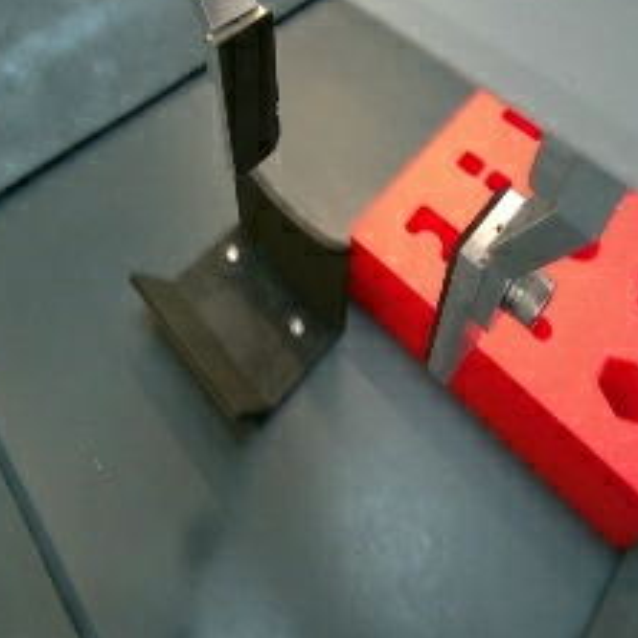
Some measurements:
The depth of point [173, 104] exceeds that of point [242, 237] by 8.9 cm.
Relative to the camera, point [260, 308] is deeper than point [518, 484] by 5.2 cm.
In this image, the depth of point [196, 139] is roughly 44.5 cm.
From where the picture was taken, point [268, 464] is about 30.1 cm away.
